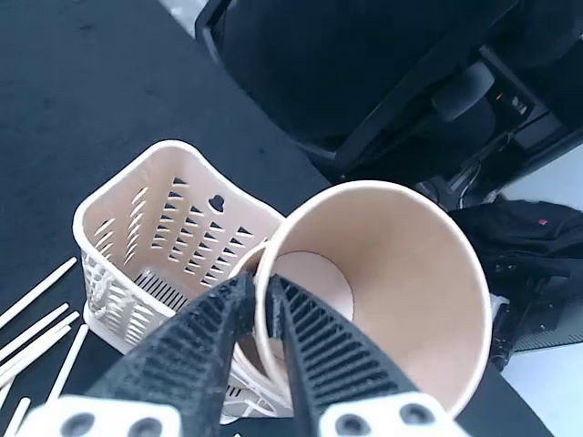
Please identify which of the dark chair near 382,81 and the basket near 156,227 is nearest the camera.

The basket.

